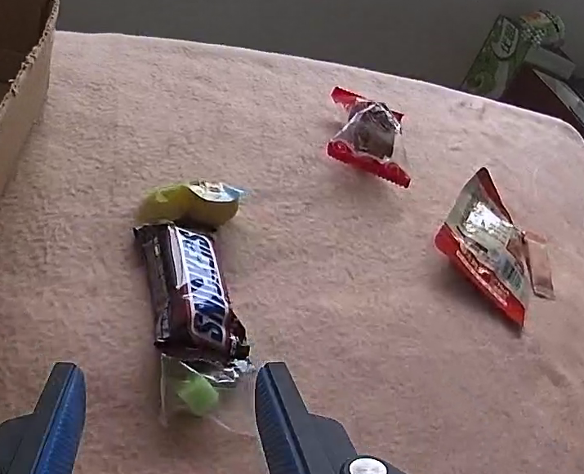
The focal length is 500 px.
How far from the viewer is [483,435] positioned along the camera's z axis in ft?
0.71

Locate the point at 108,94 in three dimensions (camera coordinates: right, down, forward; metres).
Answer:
(-0.108, -0.088, 0.280)

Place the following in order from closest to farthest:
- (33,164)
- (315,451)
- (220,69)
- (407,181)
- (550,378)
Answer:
(315,451) → (33,164) → (550,378) → (407,181) → (220,69)

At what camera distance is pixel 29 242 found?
193 mm

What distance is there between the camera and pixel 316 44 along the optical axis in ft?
2.95

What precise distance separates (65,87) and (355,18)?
2.411ft

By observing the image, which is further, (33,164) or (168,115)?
(168,115)

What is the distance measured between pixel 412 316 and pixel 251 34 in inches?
28.38

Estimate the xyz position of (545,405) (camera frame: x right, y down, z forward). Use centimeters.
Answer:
(14.7, 9.0, 24.5)

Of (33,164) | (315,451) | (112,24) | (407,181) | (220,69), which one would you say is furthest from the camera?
(112,24)

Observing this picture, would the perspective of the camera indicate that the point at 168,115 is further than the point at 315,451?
Yes

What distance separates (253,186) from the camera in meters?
0.27

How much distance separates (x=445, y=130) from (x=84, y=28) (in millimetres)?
605

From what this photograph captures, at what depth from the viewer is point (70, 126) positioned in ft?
0.82

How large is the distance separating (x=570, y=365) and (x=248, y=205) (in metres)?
0.22

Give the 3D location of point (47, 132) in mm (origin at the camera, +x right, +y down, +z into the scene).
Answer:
(-129, -58, 243)

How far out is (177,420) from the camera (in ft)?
0.55

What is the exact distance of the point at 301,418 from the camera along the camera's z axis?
9.6 centimetres

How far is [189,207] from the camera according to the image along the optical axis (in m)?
0.23

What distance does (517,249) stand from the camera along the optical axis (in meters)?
0.31

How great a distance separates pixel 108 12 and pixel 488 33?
0.80 metres

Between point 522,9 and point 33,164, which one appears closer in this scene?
point 33,164

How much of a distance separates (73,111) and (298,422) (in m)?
0.23
